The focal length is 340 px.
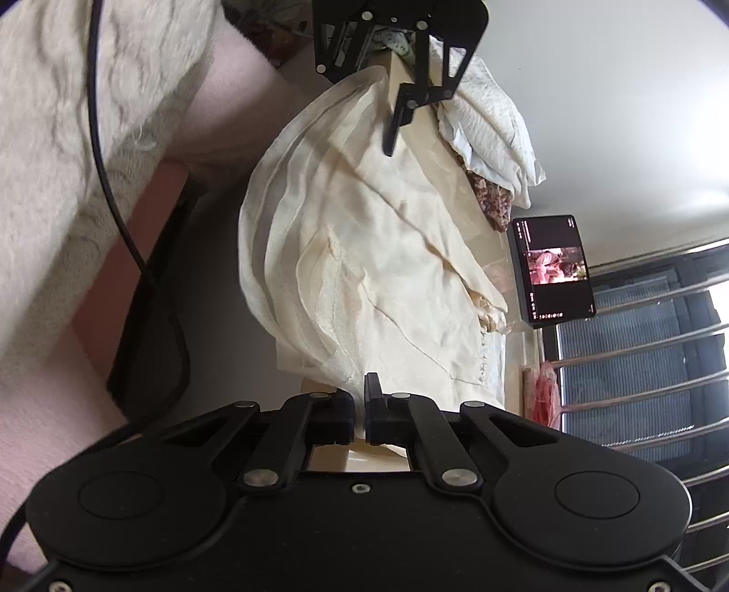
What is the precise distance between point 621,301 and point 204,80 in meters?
1.133

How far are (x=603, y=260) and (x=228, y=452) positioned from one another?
121.3cm

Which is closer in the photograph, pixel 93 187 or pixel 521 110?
pixel 93 187

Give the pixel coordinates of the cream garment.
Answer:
(378, 255)

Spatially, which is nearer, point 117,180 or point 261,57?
point 117,180

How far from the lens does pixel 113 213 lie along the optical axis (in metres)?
0.202

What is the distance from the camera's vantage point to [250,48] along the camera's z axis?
292mm

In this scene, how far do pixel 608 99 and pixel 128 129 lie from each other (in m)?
0.835

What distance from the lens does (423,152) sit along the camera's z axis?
0.365 m

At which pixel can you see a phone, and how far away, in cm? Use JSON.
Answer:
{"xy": [554, 271], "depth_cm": 77.6}

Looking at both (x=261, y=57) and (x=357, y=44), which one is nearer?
(x=357, y=44)

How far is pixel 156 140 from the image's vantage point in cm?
22.6

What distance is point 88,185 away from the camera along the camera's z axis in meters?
0.164

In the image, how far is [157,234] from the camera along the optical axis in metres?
0.280

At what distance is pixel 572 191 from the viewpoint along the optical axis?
758mm

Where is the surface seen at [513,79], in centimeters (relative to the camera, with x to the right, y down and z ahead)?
(31.3, -43.7, 53.0)

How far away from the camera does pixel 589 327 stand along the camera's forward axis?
2.864ft

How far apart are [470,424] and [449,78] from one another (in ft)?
0.735

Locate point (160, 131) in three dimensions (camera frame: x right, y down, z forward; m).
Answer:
(-0.167, -0.138, 0.225)
